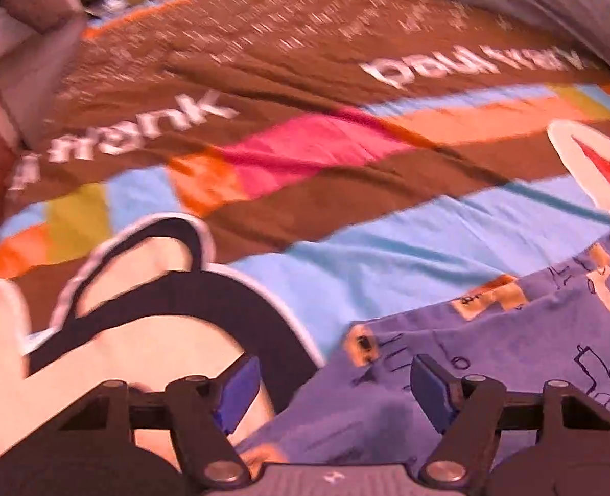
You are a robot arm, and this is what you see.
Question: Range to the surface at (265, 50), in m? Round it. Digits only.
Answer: 0.48

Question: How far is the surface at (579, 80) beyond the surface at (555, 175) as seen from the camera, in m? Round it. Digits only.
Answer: 0.12

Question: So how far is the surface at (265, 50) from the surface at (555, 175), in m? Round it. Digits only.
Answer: 0.40

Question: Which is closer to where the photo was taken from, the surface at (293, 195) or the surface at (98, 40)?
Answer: surface at (293, 195)

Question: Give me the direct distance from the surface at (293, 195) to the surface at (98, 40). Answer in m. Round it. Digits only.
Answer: 0.75

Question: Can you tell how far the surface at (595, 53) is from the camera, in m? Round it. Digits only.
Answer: 0.43

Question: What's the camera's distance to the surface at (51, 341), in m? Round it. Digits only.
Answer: 0.20

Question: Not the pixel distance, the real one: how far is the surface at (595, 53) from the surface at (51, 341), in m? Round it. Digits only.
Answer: 0.77

